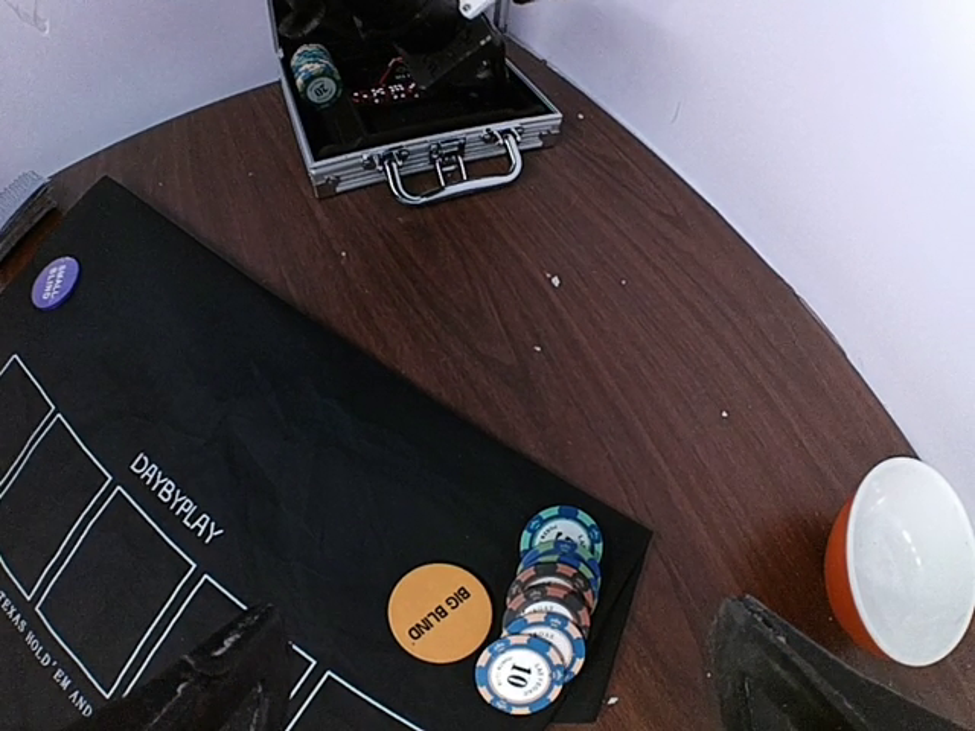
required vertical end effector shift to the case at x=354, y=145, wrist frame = up 0.10 meters
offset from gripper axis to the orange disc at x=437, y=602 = left 0.03 meters and down 0.11 meters
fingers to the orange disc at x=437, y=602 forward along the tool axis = 0.10 meters
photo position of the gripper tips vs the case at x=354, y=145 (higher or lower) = lower
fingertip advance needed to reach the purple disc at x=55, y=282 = 0.23 meters
